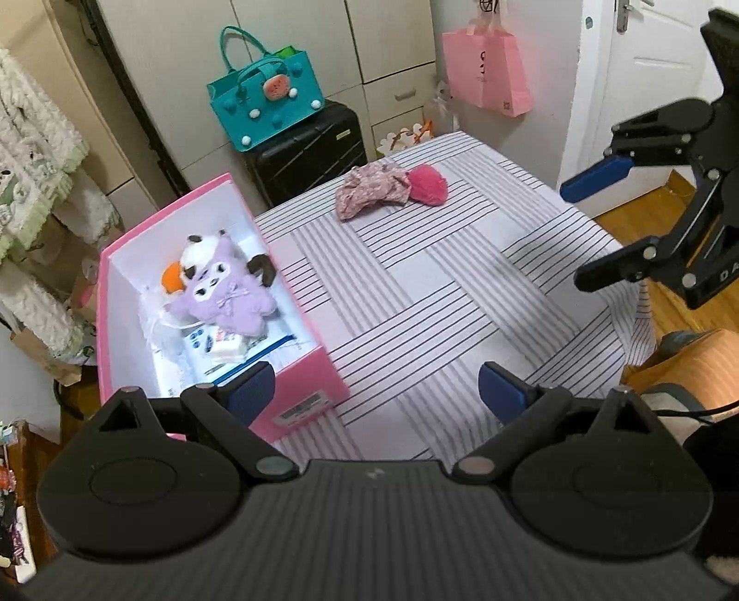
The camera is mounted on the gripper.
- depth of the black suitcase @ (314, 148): 92 centimeters.
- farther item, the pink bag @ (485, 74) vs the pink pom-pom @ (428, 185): The pink bag.
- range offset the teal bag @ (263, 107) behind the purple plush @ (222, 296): 49 centimeters.
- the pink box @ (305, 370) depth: 23 centimeters.
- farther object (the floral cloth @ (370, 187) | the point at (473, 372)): The floral cloth @ (370, 187).
